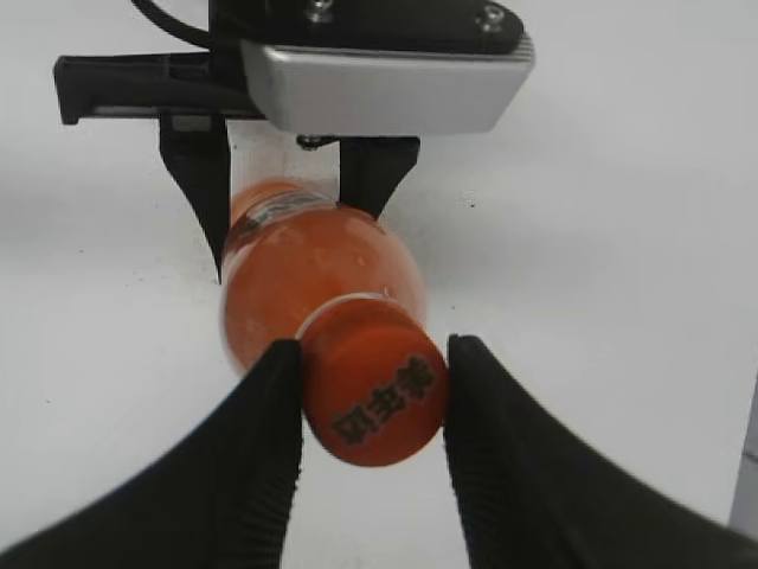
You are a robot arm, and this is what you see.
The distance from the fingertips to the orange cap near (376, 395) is 1 cm.
